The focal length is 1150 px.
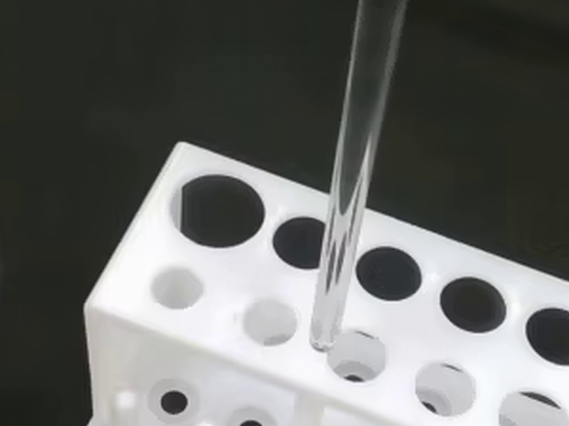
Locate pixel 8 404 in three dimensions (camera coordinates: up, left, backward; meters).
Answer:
(-0.069, 0.099, -0.423)

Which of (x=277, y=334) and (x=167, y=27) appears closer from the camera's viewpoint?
(x=277, y=334)

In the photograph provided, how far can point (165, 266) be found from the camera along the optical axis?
0.360 m

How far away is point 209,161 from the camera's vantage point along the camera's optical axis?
0.386m

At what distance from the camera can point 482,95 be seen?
20.89 inches

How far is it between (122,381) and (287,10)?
0.228 meters

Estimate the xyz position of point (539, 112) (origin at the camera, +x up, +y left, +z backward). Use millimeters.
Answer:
(46, -117, -528)

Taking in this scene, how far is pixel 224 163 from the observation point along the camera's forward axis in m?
0.387

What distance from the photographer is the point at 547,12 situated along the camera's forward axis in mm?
566

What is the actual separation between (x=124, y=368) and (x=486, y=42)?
10.35 inches

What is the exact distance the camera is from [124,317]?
349 millimetres

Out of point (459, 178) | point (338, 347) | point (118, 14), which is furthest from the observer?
point (118, 14)

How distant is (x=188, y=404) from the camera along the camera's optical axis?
16.79 inches

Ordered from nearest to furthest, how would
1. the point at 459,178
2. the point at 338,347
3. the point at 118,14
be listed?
the point at 338,347
the point at 459,178
the point at 118,14

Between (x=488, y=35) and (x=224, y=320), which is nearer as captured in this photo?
(x=224, y=320)

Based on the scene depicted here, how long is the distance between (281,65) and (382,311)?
0.655 ft

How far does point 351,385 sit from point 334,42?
0.238 m

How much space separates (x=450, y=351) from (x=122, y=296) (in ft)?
0.332

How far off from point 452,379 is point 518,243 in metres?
0.138

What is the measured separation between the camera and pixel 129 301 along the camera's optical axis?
352mm

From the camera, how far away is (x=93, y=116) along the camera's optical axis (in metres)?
0.501

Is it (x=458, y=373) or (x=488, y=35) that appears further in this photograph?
(x=488, y=35)

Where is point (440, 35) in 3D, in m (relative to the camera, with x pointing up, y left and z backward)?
(0.085, -0.075, -0.550)
